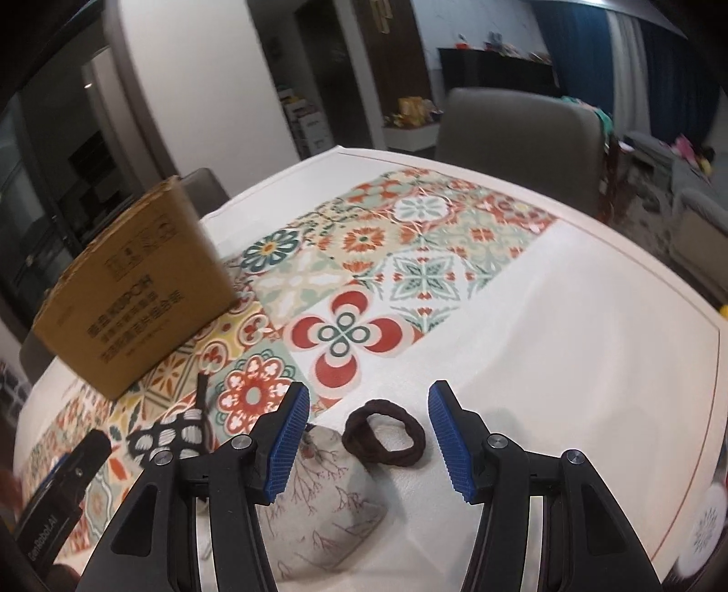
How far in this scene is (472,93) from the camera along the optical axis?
0.42m

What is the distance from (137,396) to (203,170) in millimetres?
569

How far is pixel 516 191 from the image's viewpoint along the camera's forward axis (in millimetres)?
325

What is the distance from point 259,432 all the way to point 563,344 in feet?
0.69

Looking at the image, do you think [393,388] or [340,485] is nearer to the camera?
[340,485]

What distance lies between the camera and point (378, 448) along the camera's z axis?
0.16m

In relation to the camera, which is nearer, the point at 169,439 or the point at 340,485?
the point at 340,485

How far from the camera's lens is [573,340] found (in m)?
0.18

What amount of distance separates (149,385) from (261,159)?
132.1cm

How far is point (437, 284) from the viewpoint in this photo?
246mm

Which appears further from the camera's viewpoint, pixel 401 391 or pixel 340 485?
pixel 401 391

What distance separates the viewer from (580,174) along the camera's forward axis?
1.070 ft

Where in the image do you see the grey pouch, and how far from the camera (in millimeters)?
(318,510), 127 millimeters

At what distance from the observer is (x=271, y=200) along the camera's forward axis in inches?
19.28

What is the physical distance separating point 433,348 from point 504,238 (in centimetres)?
15.9

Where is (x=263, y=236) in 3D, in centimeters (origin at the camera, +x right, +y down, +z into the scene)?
(-15.7, -11.5, 38.8)

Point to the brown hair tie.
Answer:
(385,437)

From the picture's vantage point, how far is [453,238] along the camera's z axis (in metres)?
0.28

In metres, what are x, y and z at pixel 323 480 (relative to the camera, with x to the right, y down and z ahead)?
(-0.027, 0.099, 0.145)
